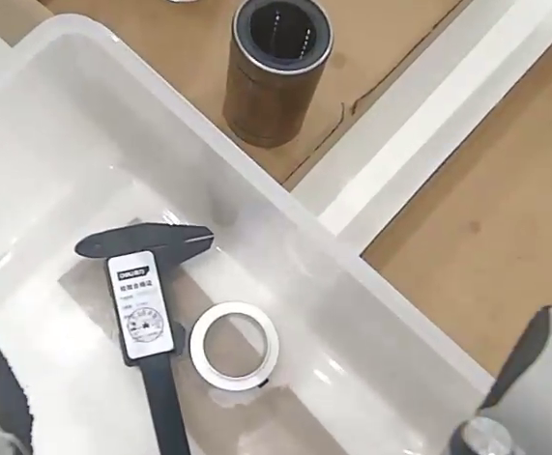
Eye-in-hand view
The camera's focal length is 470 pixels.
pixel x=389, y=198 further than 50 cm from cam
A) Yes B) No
B
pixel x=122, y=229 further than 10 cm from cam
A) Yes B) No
A
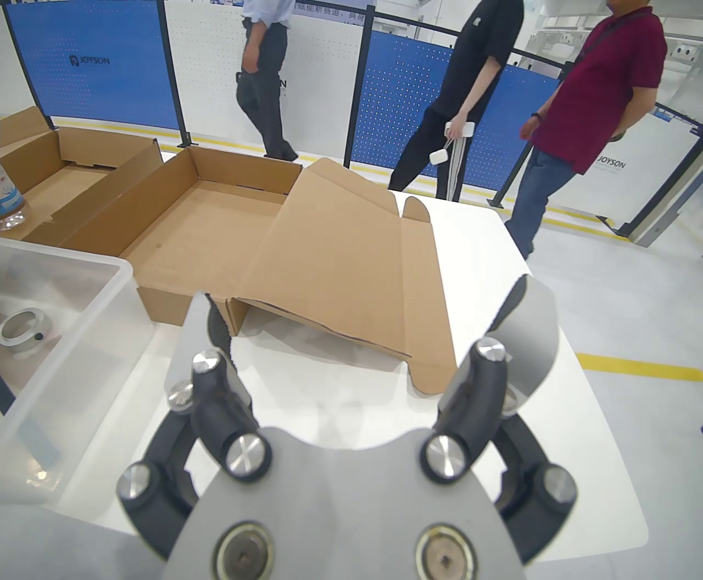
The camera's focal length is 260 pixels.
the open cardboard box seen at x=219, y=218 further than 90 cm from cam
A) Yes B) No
B
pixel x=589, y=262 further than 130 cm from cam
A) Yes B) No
A
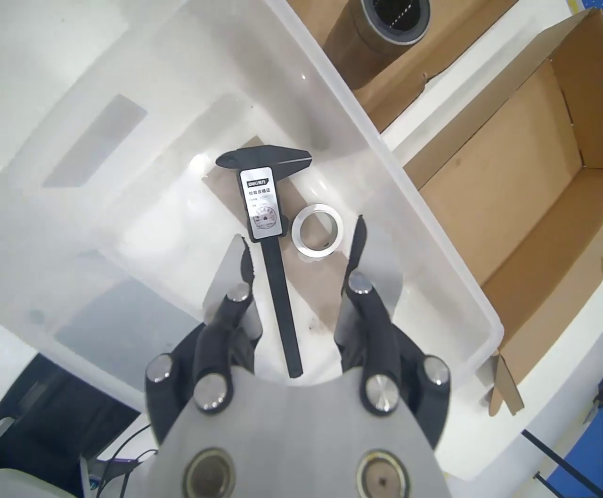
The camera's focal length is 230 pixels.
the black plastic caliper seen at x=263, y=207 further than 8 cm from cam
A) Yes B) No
A
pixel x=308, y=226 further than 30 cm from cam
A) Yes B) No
B
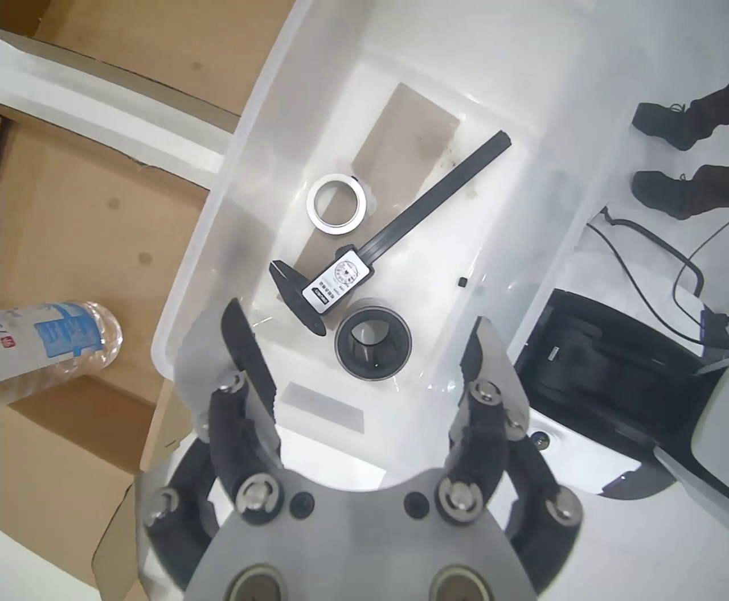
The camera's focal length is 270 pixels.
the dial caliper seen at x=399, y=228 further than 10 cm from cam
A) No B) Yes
B
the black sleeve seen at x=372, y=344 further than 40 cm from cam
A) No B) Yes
A
